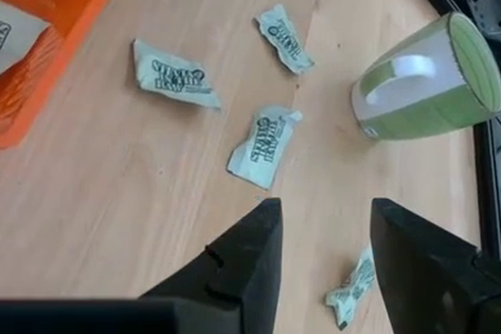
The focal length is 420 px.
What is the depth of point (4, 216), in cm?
17.1
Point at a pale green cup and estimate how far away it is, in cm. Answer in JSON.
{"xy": [426, 93], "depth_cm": 30.7}
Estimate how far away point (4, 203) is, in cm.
17.2
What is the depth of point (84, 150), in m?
0.20
